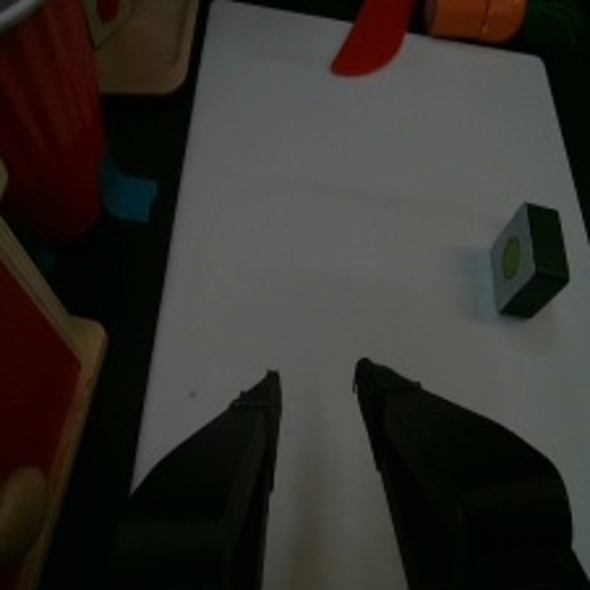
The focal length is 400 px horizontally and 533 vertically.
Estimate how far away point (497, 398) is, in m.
0.221
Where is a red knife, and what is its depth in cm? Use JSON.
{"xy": [377, 35], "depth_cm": 31.5}
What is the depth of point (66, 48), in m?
0.163
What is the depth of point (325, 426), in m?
0.206
